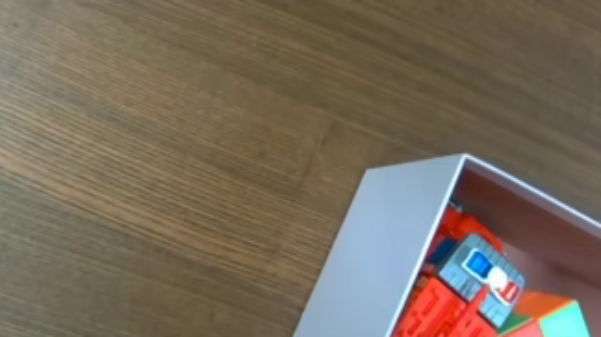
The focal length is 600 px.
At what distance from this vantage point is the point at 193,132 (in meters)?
0.323

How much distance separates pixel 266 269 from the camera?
33.0cm

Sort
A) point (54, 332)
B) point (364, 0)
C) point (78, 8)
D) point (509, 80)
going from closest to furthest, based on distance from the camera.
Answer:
point (54, 332) < point (78, 8) < point (364, 0) < point (509, 80)

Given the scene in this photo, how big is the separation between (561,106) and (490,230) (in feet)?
0.306

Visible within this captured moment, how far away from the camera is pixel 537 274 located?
38.3cm

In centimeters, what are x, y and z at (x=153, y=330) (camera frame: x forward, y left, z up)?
(30.6, 7.8, -8.6)

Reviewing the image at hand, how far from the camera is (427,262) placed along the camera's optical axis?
30.5 centimetres

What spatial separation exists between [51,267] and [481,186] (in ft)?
0.698

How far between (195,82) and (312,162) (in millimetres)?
78

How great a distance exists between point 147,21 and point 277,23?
0.072 metres

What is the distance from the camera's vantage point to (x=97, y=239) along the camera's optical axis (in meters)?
0.301

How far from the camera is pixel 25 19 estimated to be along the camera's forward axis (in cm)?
29.9

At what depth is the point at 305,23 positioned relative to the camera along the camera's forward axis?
0.350m

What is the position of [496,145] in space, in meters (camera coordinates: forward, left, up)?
(0.384, -0.112, 0.012)

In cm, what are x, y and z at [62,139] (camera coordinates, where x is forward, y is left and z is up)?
(29.9, 12.3, 1.6)

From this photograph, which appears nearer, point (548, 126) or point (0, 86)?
point (0, 86)

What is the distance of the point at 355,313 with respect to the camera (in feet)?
0.919

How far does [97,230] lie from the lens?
0.301m

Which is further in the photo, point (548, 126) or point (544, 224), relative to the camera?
point (548, 126)

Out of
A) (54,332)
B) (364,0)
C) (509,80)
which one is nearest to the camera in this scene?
(54,332)

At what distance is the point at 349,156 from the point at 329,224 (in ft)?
0.132

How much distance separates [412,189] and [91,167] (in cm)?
15.9

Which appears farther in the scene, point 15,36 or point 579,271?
point 579,271
